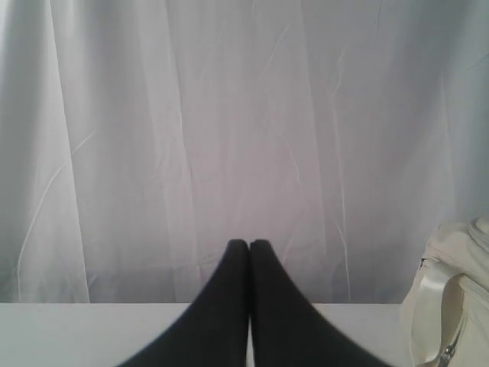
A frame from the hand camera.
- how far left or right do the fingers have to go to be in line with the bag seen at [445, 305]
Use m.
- I'd say 0.231 m to the right.
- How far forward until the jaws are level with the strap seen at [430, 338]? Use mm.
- Approx. 248 mm.
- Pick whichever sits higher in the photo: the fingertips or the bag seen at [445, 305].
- In the photo, the fingertips appear higher than the bag seen at [445, 305].
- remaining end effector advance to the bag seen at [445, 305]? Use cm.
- Around 25.3 cm to go.
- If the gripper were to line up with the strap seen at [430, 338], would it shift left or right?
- Should be right.
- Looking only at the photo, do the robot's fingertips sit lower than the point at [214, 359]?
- No.
